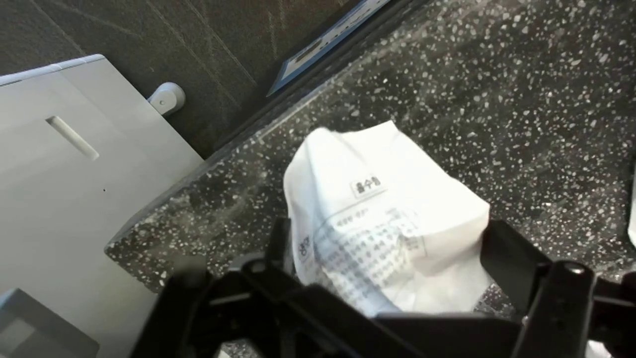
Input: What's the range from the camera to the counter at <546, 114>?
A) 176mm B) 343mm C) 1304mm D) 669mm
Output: A) 176mm
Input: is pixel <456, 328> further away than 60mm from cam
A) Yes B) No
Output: A) Yes
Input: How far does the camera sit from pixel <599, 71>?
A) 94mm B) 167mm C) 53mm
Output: B) 167mm
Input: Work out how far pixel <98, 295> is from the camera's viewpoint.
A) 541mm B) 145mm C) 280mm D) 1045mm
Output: A) 541mm
